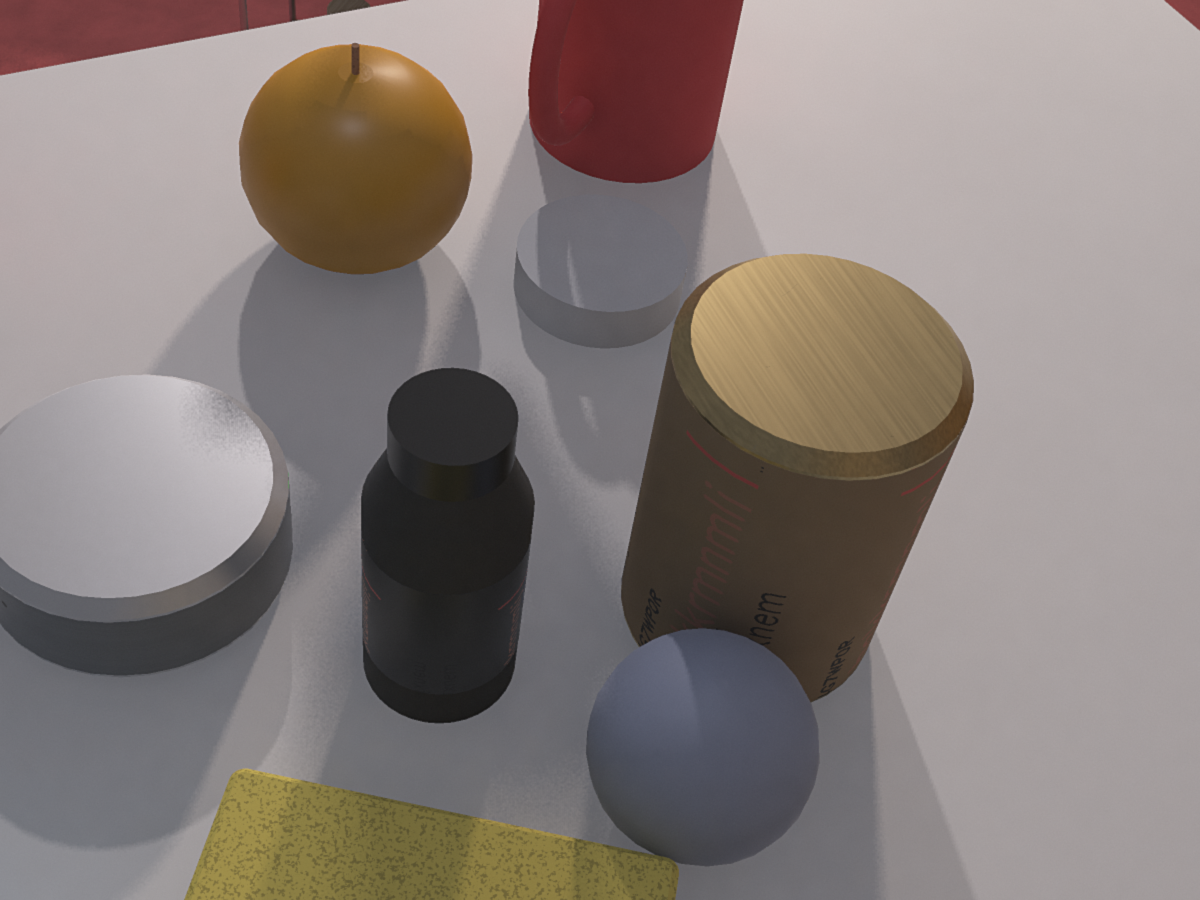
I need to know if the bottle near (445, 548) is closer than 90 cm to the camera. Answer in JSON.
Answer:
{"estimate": true}
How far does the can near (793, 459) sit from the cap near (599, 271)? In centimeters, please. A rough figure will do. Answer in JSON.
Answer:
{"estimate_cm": 18}
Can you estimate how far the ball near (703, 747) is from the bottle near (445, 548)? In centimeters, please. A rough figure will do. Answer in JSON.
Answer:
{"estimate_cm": 8}
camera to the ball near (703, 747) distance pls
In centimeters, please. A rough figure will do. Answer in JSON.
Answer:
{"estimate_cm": 36}
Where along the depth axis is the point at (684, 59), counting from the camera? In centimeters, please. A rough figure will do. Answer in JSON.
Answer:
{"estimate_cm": 53}
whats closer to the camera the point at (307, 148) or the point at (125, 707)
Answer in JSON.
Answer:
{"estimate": "point at (125, 707)"}
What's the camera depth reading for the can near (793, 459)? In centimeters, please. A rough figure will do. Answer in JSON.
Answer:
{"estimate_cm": 35}
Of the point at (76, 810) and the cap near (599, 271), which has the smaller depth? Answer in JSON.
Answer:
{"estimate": "point at (76, 810)"}
